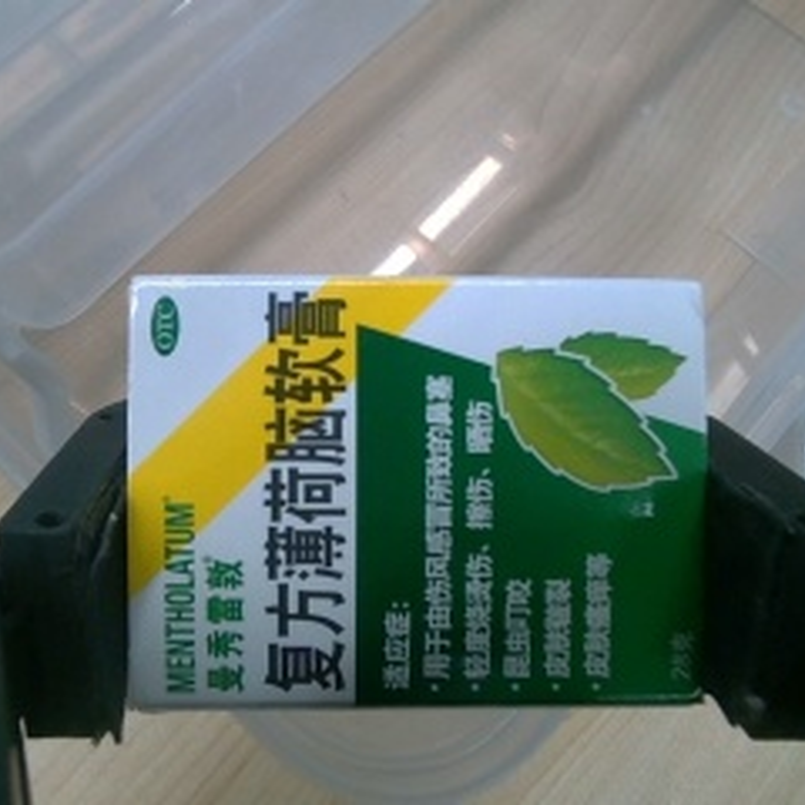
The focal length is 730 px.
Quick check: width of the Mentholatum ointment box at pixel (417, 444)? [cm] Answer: approximately 6.1 centimetres
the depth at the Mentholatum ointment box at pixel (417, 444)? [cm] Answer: approximately 7.7 centimetres
